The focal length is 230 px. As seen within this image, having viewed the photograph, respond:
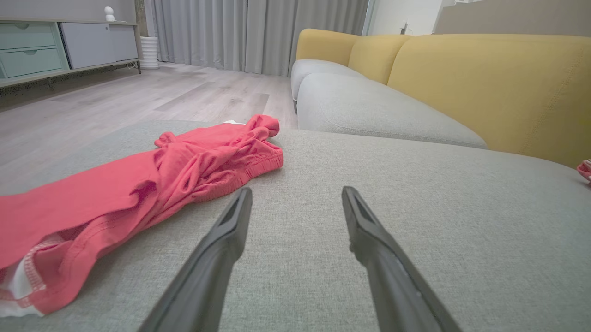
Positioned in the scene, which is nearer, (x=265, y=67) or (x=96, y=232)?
(x=96, y=232)

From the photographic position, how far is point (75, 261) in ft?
0.446

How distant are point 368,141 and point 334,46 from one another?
2511 millimetres

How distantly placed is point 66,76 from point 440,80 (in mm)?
2904

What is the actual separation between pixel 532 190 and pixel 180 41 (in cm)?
400.7

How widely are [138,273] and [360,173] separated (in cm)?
26.0

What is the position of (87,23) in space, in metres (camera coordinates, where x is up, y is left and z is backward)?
(1.202, 1.619, -1.639)

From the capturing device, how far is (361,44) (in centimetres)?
219.4

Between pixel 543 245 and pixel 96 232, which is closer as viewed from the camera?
pixel 96 232

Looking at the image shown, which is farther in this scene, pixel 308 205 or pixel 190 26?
pixel 190 26

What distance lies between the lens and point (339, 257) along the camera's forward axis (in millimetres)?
192

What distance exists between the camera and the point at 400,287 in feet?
0.206

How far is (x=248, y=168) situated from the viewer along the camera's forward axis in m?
0.260

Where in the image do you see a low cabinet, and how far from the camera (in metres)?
(55, 46), 1.439 metres

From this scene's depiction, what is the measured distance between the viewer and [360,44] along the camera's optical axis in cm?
222.3

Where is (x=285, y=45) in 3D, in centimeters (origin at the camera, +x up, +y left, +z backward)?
(194.1, 15.5, -329.0)

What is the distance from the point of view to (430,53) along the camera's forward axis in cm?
113.8

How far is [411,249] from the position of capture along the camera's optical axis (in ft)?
0.677

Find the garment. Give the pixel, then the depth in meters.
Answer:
(138, 185), 0.172 meters
